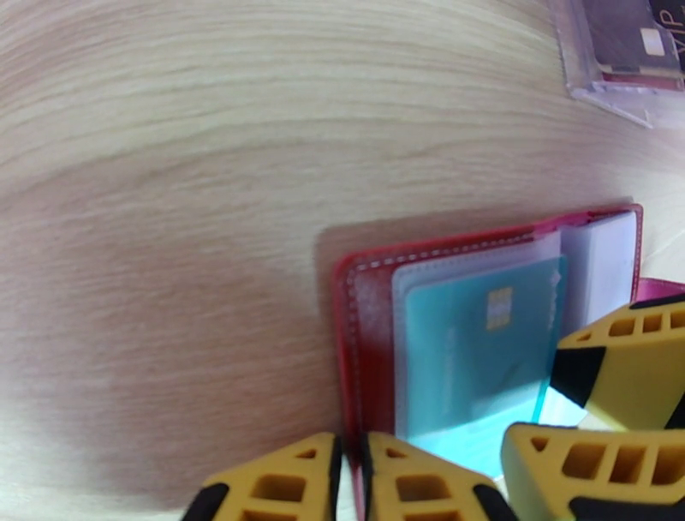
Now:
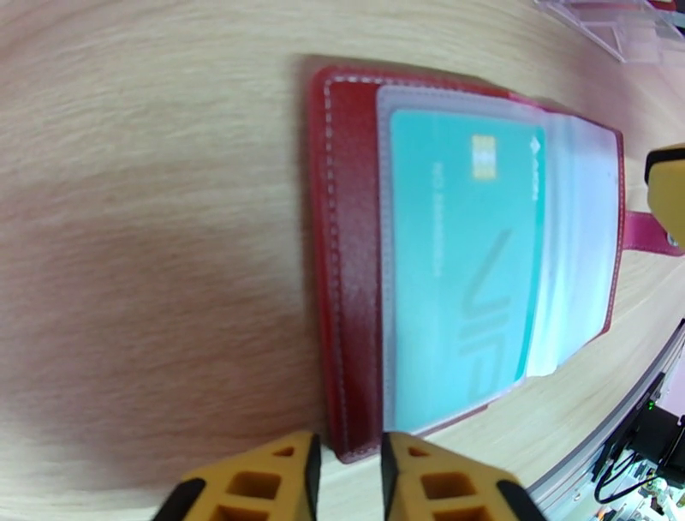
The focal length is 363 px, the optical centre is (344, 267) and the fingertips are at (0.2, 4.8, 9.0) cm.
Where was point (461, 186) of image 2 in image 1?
[473, 341]
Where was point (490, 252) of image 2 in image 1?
[497, 384]
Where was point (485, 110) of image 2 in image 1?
[503, 261]
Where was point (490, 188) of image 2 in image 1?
[503, 333]
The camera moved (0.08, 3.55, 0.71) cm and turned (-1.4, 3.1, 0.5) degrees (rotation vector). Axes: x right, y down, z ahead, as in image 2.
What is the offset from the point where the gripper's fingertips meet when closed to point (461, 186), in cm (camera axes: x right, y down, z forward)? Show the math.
Same point in image 1: (473, 341)
Lens distortion: small
Without the rotation = (473, 341) rotated by (1.4, -3.1, -0.5) degrees = (451, 330)
Parallax in y = 330 - 186 = 144 px
Pixels from centre = 330 - 267 = 63 px
Depth = (focal length · move down - pixels from centre · move ahead) / parallax = (363 · 3.55 - 63 · 0.71) / 144 = (1288.65 - 44.73) / 144 = 1243.92 / 144 = 8.6 cm
Right of the camera ≈ 3.0 cm
Down from the camera ≈ -2.1 cm
Offset = (right, down, depth) - fingertips = (3.0, -2.1, 8.6) - (0.2, 4.8, 9.0) = (2.8, -6.9, -0.4) cm
Between the fingers? no
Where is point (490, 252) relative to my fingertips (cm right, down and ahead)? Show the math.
Same point in image 1: (497, 384)
Lens distortion: too large to triangulate
Depth ≈ 9.1 cm
Right of the camera ≈ 3.9 cm
Down from the camera ≈ -0.4 cm
Offset = (right, down, depth) - fingertips = (3.9, -0.4, 9.1) - (0.2, 4.8, 9.0) = (3.7, -5.2, 0.1) cm
Between the fingers? no
